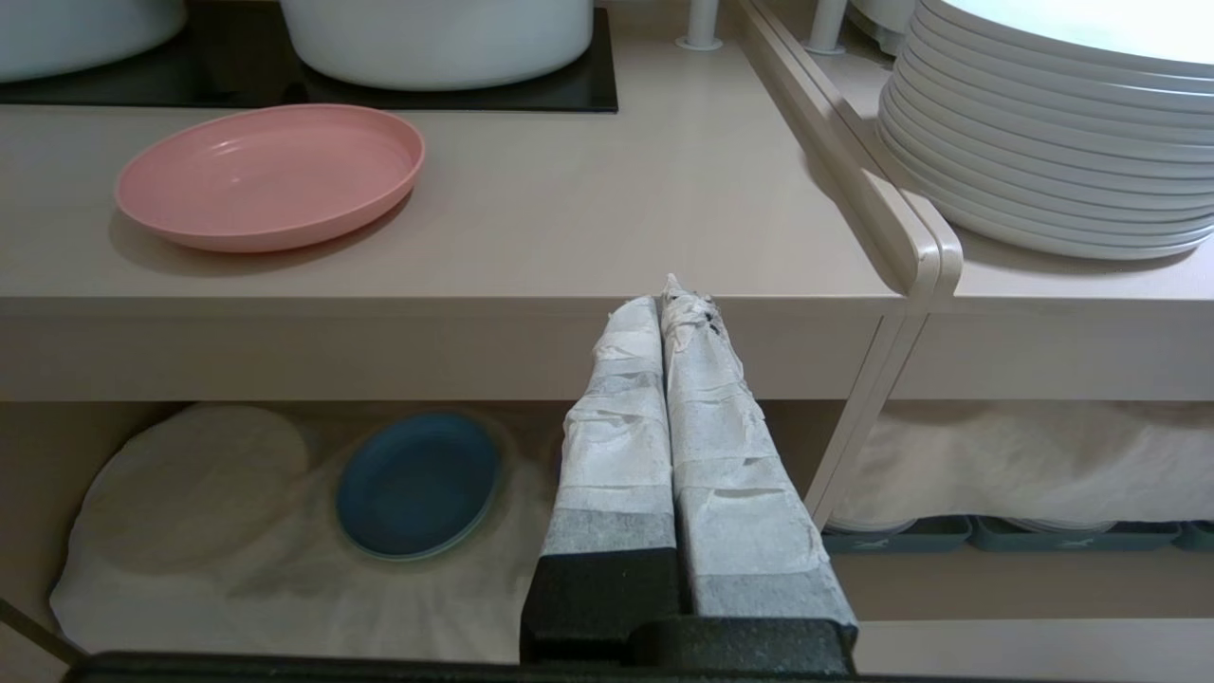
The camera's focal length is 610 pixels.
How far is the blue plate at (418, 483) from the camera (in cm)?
69.0
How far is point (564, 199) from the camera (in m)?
0.43
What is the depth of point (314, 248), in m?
0.38
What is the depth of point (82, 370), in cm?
37.9
